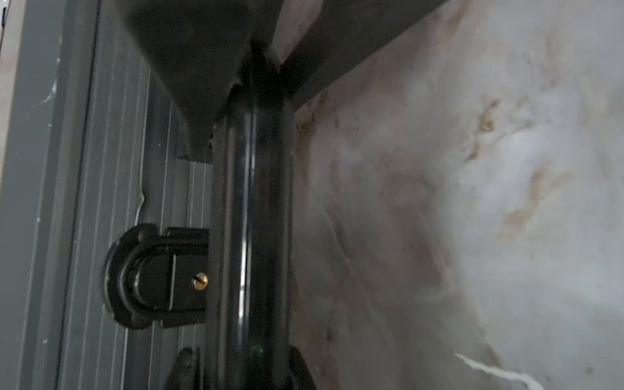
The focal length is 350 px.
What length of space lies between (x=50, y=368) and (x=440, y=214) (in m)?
0.12

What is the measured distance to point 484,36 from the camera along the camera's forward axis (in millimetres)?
105

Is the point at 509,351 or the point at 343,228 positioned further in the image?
the point at 343,228

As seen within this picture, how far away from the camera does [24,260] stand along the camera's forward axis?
9.1cm

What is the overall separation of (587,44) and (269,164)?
0.08m

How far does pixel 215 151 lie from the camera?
0.08 metres

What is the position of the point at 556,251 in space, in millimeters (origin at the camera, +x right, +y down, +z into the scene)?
(54, 11, 93)

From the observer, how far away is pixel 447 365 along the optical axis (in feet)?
0.35

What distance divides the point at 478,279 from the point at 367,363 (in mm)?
43

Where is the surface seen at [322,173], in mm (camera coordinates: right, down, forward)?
(3, -8, 136)

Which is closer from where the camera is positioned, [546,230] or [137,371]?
[546,230]

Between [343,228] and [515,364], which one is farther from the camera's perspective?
[343,228]

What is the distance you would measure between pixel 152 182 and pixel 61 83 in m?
0.05

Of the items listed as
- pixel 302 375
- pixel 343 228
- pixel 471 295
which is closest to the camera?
pixel 302 375

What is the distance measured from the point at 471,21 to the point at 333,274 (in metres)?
0.09

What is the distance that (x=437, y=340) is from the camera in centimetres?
10.7

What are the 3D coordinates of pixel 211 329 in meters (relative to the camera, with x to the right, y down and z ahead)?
(-0.022, 0.027, 0.074)

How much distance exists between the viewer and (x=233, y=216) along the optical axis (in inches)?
2.93

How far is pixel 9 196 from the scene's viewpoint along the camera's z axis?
8.9cm

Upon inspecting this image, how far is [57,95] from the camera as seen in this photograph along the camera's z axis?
9.6 centimetres

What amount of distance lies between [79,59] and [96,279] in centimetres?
7.0

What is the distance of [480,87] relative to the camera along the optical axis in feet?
0.34

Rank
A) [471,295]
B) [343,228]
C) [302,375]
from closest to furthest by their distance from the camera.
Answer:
[302,375] < [471,295] < [343,228]
